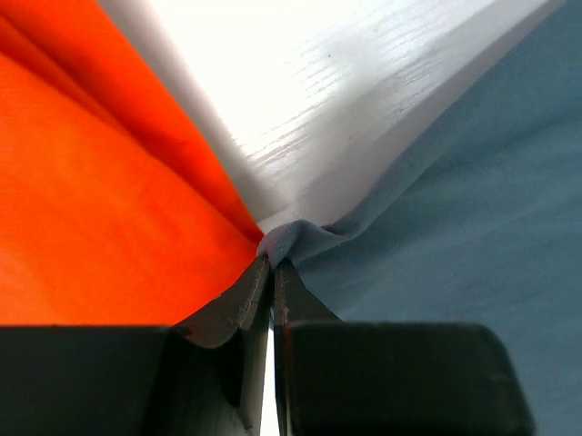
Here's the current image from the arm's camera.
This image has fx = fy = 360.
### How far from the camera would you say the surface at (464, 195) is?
The distance from the camera to the surface at (464, 195) is 175 millimetres.

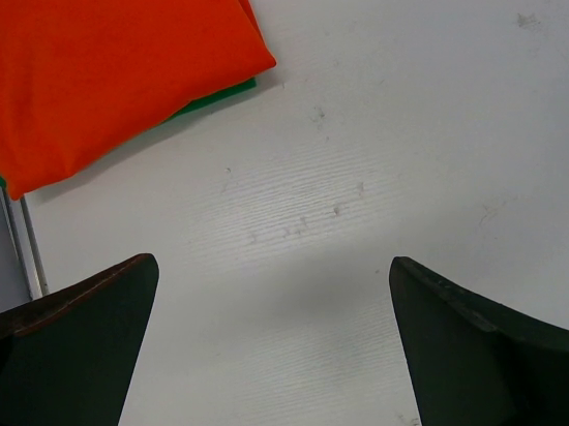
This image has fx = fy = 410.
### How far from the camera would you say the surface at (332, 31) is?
The distance from the camera to the surface at (332, 31) is 360 millimetres.

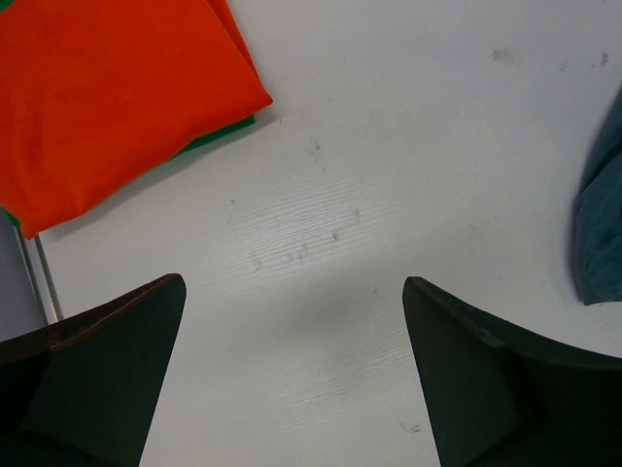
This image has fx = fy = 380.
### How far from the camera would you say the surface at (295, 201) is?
The distance from the camera to the surface at (295, 201) is 358 millimetres.

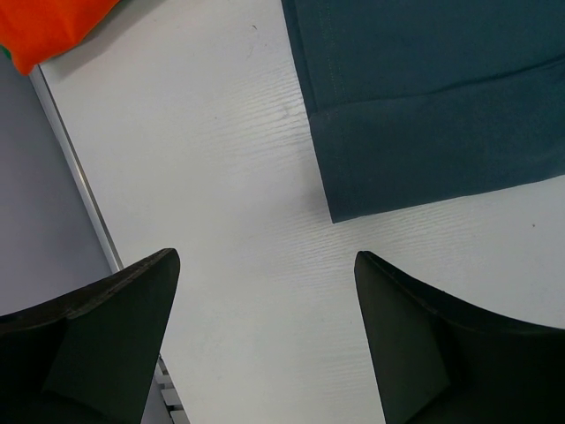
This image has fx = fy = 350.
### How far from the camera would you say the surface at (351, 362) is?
The distance from the camera to the surface at (351, 362) is 311 millimetres.

